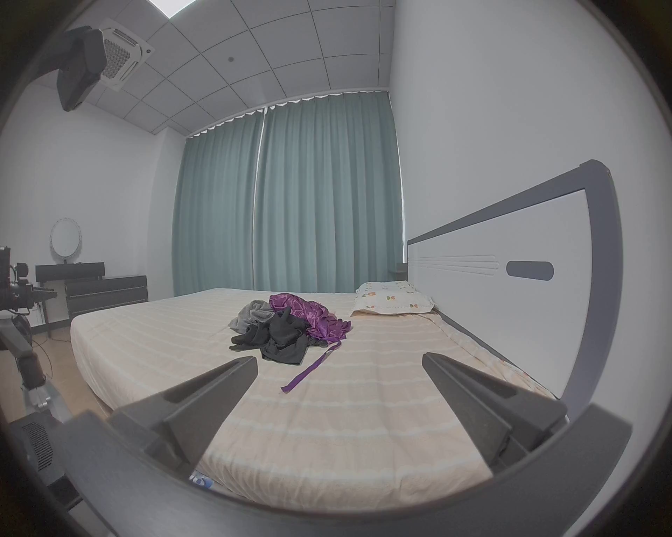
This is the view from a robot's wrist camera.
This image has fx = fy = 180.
Figure out whether the surface at column 414, row 196 or the surface at column 477, row 141 is nearer the camera.

surface at column 477, row 141

How far does the surface at column 402, row 238 lie from the point of view of this shot in metres? Roughly is fine. Digits only.

1.8

Depth of the surface at column 481, row 328 from the viewer in metres? Roughly is fine. Digits only.

0.5

